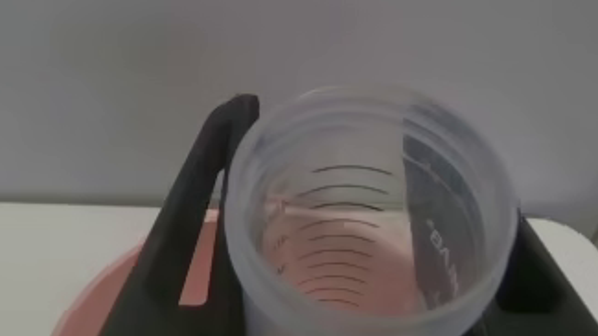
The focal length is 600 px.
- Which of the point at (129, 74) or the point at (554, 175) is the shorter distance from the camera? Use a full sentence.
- Comparing the point at (129, 74) and the point at (554, 175), the smaller distance from the camera belongs to the point at (129, 74).
